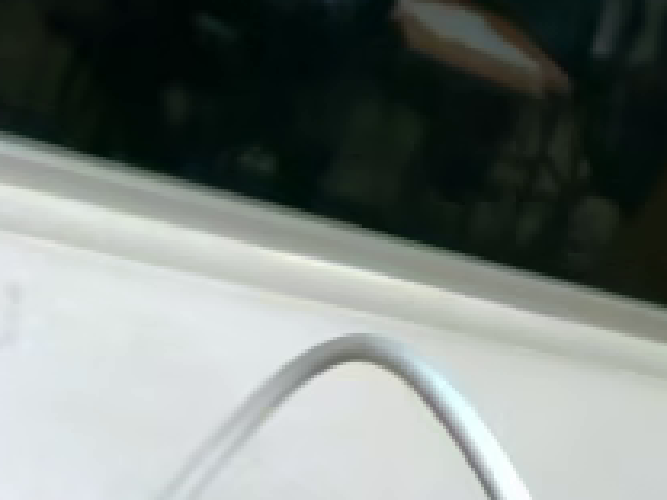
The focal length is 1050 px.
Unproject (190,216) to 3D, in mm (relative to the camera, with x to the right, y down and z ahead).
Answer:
(-68, -17, 560)

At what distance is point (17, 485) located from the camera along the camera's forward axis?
0.613 metres

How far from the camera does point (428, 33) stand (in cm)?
59.3

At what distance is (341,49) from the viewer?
0.592 m

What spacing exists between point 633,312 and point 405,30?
0.804 ft

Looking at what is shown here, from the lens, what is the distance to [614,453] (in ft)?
2.241

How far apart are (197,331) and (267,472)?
0.109 metres

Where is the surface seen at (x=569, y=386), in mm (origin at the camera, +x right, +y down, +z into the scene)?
(149, 87, 648)

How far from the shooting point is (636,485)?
0.702 metres

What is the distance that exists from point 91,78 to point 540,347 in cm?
29.4

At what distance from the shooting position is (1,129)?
0.588 meters

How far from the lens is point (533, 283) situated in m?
0.644

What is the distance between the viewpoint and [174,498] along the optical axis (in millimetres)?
636

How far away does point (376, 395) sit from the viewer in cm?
62.5

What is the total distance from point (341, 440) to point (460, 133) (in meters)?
0.196

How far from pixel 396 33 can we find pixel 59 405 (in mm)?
267

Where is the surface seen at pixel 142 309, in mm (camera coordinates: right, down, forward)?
(-93, 30, 571)

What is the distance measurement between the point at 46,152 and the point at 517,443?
1.071ft
